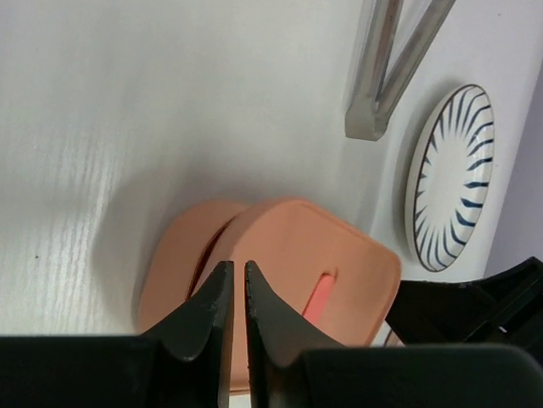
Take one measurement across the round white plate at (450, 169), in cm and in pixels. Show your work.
Real size ≈ 20.1 cm
Edge pixels: (426, 270), (472, 84)
Apparent size = √((472 − 426)² + (270 − 84)²) = 192 px
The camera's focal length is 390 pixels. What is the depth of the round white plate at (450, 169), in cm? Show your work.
Depth = focal length × real size / apparent size = 390 × 20.1 / 192 = 40.8 cm
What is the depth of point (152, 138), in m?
0.197
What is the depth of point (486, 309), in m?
0.256
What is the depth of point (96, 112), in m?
0.176
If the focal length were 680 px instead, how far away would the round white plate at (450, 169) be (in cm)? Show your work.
Depth = focal length × real size / apparent size = 680 × 20.1 / 192 = 71.2 cm
